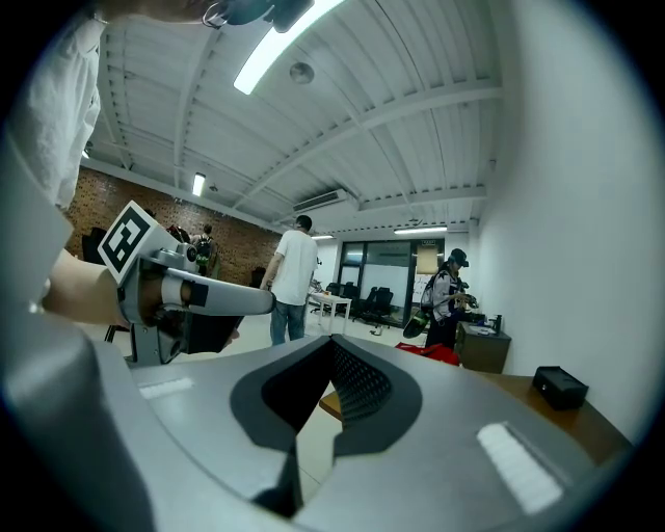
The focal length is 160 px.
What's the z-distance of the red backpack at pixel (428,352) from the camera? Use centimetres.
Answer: 51.9 cm
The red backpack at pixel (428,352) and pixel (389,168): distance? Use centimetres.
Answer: 257.0 cm
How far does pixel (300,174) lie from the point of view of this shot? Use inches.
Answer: 107.2 in
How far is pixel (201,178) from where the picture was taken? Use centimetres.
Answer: 221.0 cm
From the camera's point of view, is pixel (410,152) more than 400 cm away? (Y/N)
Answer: N
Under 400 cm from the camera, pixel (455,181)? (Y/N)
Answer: Y
